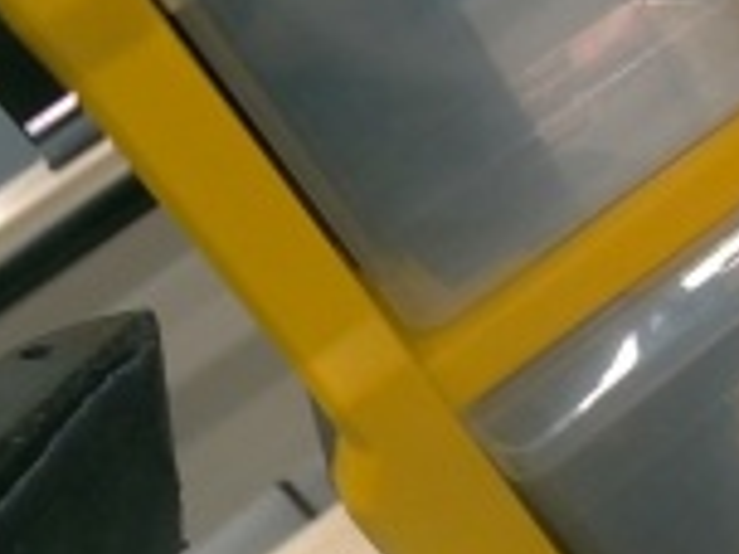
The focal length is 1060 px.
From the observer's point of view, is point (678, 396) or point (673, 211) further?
point (678, 396)

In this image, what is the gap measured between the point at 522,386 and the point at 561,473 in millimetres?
28

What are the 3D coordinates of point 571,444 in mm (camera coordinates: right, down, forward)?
(36, 30, 186)

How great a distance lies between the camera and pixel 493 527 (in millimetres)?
190

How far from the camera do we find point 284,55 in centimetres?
17.4

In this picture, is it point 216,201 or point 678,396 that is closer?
point 216,201

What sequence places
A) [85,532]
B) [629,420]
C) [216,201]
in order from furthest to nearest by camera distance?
[629,420] > [216,201] > [85,532]

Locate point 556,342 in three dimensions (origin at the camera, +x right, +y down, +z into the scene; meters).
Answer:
(0.034, 0.012, 0.187)

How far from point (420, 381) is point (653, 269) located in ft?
0.156

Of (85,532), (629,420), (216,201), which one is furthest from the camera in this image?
(629,420)

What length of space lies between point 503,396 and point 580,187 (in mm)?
40

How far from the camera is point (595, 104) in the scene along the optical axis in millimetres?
185

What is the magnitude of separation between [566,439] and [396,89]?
6.8 centimetres

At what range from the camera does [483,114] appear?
7.22 inches

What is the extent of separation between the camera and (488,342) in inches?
7.21

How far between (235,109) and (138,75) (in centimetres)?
1.7

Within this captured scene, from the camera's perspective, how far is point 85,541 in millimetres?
85

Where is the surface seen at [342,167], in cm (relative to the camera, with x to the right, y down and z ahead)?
(-0.4, -1.8, 18.1)

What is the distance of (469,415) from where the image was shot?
0.188m

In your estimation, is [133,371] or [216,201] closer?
[133,371]

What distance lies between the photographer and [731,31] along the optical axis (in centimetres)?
18.7

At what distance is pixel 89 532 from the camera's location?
0.086 metres

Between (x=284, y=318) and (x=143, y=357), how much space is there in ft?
0.262
